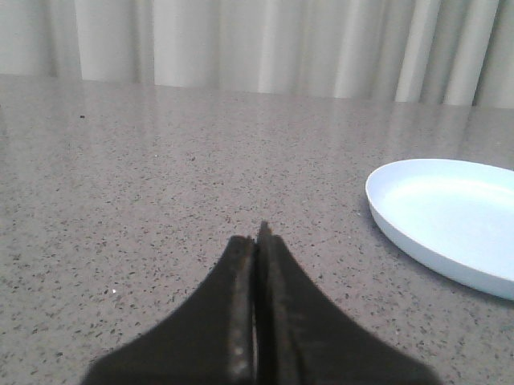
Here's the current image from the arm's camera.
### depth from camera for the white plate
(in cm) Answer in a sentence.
The z-distance from the camera to the white plate is 31.8cm.

